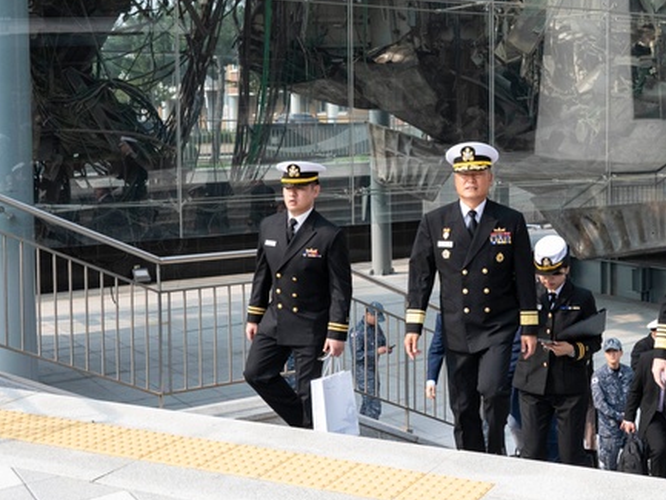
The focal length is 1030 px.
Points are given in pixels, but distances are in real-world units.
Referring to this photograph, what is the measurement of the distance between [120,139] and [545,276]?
19.1 feet

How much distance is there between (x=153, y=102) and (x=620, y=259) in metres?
9.27

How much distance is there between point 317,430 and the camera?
16.8ft

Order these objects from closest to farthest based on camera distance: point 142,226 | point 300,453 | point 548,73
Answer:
1. point 300,453
2. point 142,226
3. point 548,73

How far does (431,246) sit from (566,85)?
7722 mm

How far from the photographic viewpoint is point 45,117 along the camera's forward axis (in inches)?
399

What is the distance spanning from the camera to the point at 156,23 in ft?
34.0

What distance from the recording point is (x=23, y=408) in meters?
5.59

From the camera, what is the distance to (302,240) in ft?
20.4

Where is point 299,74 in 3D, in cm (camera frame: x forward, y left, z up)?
(1114, 36, 189)

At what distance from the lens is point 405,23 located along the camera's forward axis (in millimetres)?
11561

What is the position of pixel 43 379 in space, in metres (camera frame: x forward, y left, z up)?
(9.75, 2.52, -1.12)

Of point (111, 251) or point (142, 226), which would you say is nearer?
point (142, 226)

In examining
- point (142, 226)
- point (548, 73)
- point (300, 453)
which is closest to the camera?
point (300, 453)

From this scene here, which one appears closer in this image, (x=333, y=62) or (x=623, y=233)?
(x=333, y=62)

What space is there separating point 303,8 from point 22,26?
2815 mm

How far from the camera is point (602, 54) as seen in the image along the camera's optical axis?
42.3 ft

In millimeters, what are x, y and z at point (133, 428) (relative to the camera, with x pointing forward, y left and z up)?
(5102, 915, -826)

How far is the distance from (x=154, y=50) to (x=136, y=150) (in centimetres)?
100

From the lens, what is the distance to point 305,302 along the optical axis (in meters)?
6.23

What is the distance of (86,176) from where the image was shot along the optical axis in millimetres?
10323

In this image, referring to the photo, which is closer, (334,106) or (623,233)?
(334,106)

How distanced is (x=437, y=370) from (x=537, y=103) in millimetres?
7477
